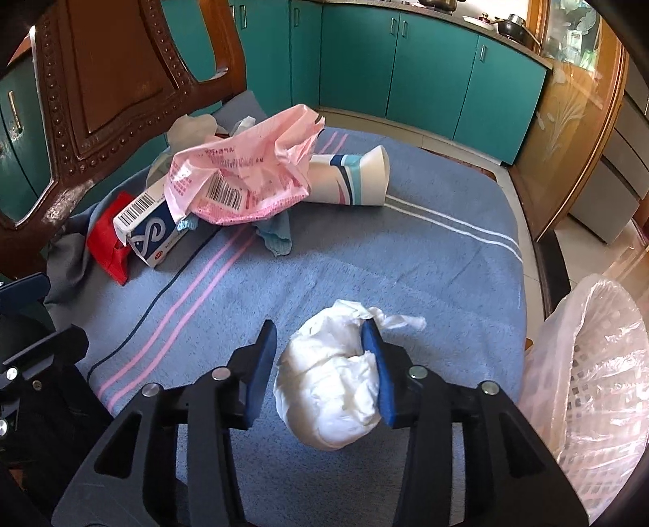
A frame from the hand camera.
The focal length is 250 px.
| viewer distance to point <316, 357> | 0.093 metres |
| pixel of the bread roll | not in the image |
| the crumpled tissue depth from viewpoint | 0.085 metres |
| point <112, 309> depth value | 0.147 metres |
